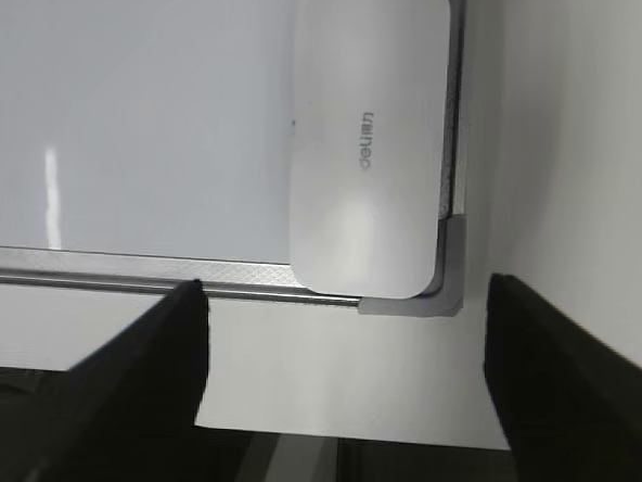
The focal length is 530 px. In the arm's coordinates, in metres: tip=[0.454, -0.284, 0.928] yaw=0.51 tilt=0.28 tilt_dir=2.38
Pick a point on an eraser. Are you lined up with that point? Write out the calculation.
Eraser: at (369, 135)
Spot straight below the gripper: (360, 225)
Offset right in the image ≈ 0.004 m
Offset up in the image ≈ 0.037 m
Image right, in the arm's axes = (cos(yaw), sin(yaw)) = (cos(0.51), sin(0.51)) = (0.873, 0.488)
Image up, in the arm's axes = (-sin(yaw), cos(yaw)) = (-0.488, 0.873)
Move = offset right · image right + offset up · image up = 0.004 · (0.873, 0.488) + 0.037 · (-0.488, 0.873) = (-0.015, 0.034) m
Goal = tip + move = (0.454, -0.284) + (-0.015, 0.034) = (0.439, -0.250) m
Distance to move = √((-0.015)² + 0.034²) = 0.037 m
Lined up (within 0.02 m)? 0.037 ≥ 0.02, so no
